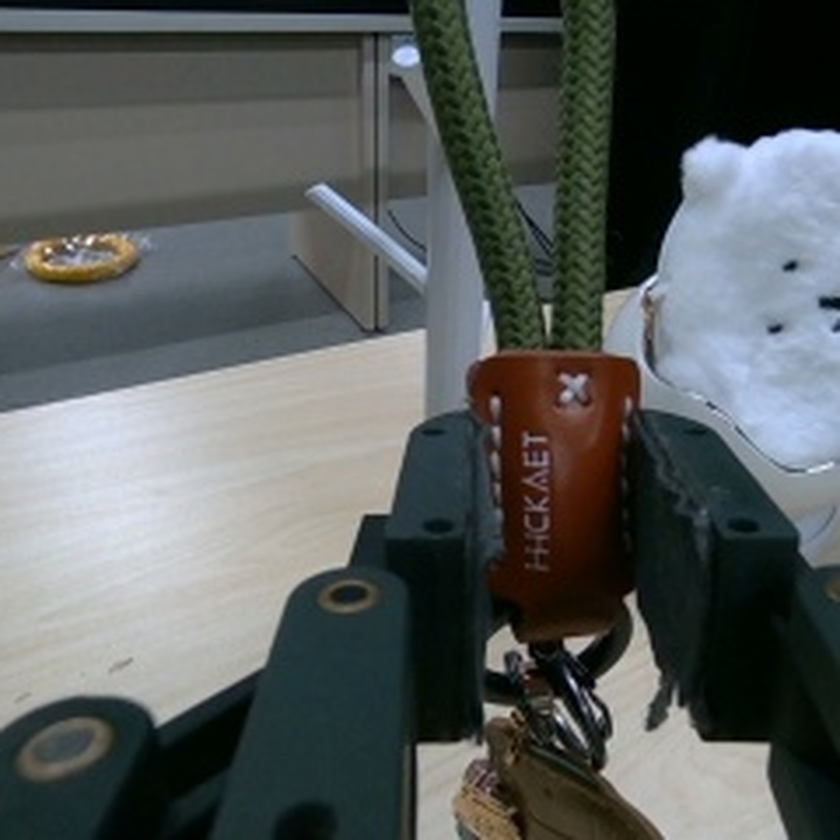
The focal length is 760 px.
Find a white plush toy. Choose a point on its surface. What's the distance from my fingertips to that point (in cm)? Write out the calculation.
Where the fingertips would meet: pixel (561, 470), depth: about 11.4 cm
White plush toy: pixel (803, 267), depth: about 32.1 cm
Ahead = object depth - fingertip depth = 32.1 - 11.4 = 20.7 cm
Right of the fingertips: about 12.0 cm
Down from the fingertips: about -7.2 cm
Total distance = sqrt(ahead^2 + right^2 + down^2) = sqrt(20.7^2 + 12.0^2 + (-7.2)^2) = 25.0 cm
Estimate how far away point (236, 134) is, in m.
1.46
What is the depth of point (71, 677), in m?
0.28
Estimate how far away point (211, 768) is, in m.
0.07
